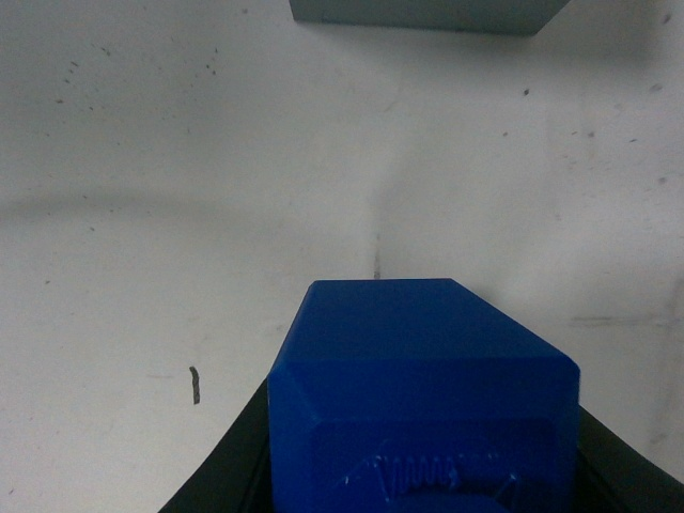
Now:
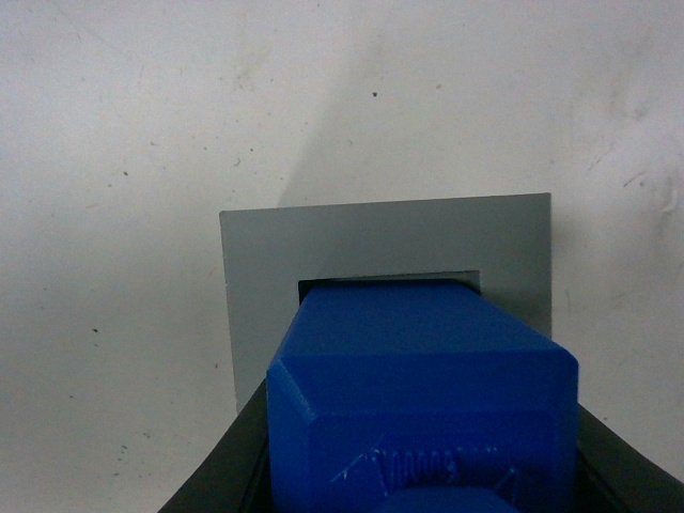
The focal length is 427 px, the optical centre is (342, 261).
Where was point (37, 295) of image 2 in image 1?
out of view
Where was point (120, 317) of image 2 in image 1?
out of view
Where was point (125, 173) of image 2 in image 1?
out of view
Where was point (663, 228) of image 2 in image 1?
out of view
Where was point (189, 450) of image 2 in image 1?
[153, 77]
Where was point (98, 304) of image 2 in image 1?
out of view
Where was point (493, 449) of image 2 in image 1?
on the gripper
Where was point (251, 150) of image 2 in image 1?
out of view
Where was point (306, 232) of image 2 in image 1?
out of view
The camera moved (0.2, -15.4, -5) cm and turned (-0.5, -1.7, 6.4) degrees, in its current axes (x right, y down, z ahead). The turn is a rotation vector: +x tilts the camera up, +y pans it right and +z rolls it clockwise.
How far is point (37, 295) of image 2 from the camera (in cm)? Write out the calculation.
Match in image 1: out of view, so can't triangulate
Depth ≈ 19.8 cm
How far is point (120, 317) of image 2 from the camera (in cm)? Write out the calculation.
Match in image 1: out of view, so can't triangulate
Depth ≈ 19.8 cm
